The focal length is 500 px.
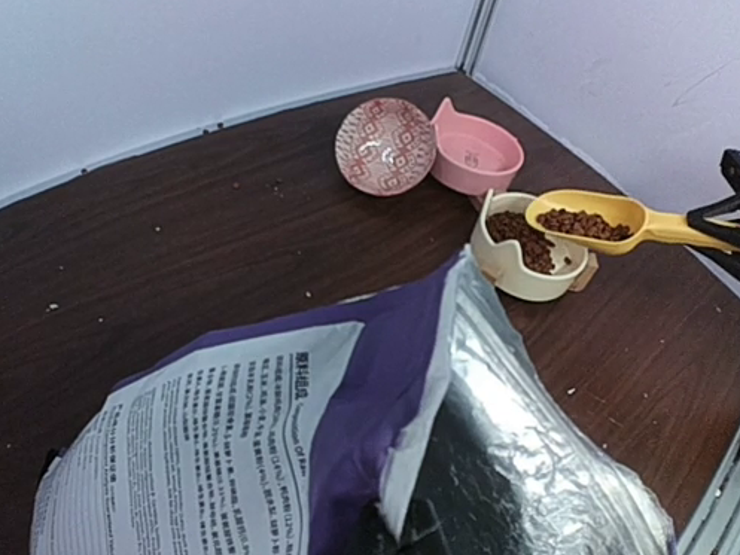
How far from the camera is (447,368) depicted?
115 millimetres

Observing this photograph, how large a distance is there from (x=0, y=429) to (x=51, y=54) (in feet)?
1.246

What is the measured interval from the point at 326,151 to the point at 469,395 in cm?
53.1

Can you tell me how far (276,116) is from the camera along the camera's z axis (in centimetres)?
66.2

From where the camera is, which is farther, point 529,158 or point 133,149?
point 529,158

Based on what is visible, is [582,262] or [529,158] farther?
[529,158]

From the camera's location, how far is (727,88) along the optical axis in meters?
0.550

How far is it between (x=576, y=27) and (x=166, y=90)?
632 millimetres

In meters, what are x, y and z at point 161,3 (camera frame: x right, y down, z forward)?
(-0.239, -0.307, 0.476)

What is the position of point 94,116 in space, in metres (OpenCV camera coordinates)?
(-0.332, -0.189, 0.519)

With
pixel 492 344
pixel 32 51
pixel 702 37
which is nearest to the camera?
pixel 492 344

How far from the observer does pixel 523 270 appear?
0.473m

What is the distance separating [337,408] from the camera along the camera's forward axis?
0.134 metres

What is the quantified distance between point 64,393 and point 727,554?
626 millimetres

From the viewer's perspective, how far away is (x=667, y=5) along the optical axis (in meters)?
0.563

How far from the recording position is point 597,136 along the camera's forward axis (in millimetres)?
758

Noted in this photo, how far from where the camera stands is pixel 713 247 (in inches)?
15.53

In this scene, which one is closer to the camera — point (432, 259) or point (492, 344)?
point (492, 344)

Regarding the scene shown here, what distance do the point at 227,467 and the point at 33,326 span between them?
36.7cm

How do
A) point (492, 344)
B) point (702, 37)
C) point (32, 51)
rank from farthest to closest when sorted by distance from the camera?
1. point (702, 37)
2. point (32, 51)
3. point (492, 344)

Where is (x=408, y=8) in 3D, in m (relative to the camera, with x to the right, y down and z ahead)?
(0.058, -0.426, 0.714)

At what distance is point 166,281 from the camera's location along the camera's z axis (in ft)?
1.496

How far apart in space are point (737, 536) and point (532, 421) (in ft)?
1.436
